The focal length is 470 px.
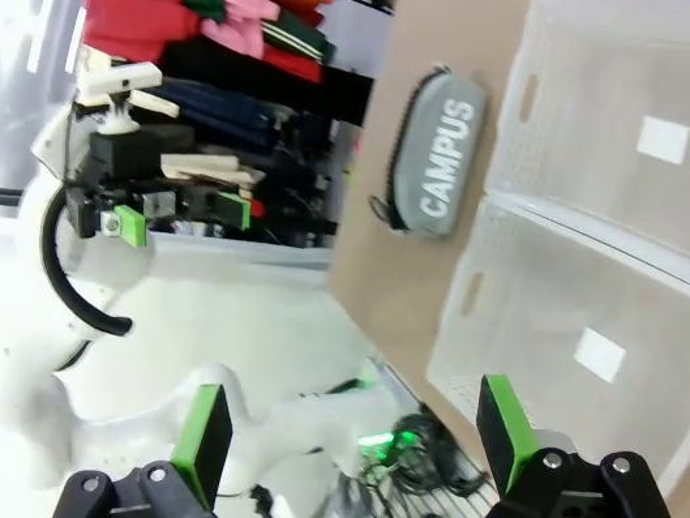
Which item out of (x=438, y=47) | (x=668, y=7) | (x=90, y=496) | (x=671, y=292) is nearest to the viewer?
(x=90, y=496)

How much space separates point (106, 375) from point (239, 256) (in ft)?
2.505

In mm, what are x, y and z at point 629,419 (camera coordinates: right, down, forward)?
(257, 145, 357)

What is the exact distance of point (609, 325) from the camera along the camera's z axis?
391 mm

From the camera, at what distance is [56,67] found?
4.491 metres

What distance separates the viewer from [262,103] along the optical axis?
1.749 meters

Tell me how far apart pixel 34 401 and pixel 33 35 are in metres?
4.472

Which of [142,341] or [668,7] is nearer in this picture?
[668,7]

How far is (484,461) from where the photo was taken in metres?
0.507

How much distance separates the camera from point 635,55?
36.8 cm

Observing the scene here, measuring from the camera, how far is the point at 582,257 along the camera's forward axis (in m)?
0.426

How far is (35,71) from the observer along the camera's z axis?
151.50 inches

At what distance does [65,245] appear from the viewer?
471 millimetres

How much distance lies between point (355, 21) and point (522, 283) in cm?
281.1

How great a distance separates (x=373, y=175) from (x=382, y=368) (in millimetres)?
407

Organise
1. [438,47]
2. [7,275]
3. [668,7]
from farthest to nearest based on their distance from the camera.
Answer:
[7,275] → [438,47] → [668,7]

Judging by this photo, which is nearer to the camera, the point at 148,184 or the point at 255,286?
the point at 148,184

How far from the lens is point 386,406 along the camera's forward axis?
0.883m

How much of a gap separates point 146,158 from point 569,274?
421 millimetres

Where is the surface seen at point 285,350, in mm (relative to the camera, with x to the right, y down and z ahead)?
(-258, 393, 2003)

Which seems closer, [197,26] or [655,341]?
[655,341]

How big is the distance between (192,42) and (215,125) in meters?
0.339

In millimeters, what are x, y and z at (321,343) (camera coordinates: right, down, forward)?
(-104, 374, 2069)
